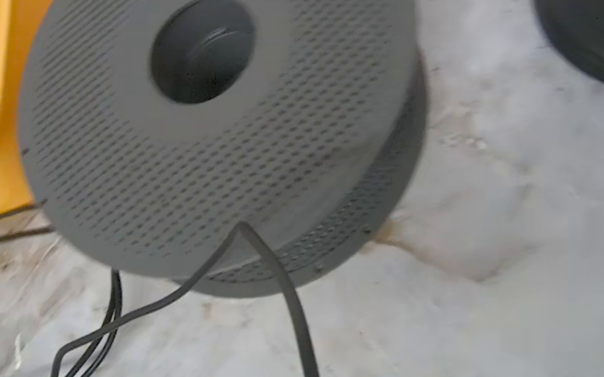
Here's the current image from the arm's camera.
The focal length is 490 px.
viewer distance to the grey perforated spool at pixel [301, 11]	0.21 m
